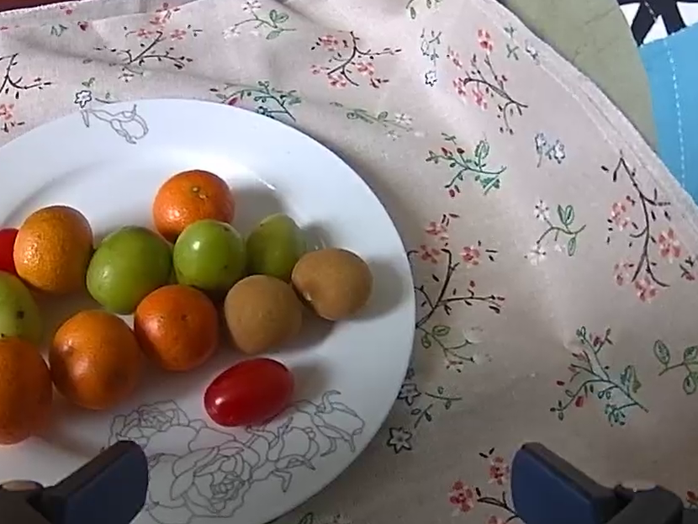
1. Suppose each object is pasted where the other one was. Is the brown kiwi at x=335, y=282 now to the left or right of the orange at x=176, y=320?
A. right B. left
B. left
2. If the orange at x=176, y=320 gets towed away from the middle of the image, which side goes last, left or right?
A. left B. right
B. right
